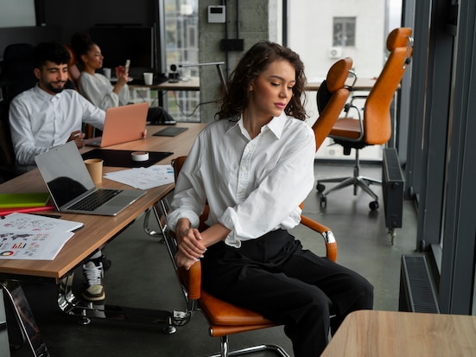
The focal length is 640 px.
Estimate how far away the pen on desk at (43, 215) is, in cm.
229.9
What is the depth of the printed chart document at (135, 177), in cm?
281.8
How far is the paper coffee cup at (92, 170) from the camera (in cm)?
270.7
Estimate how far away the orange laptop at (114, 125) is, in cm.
342.8
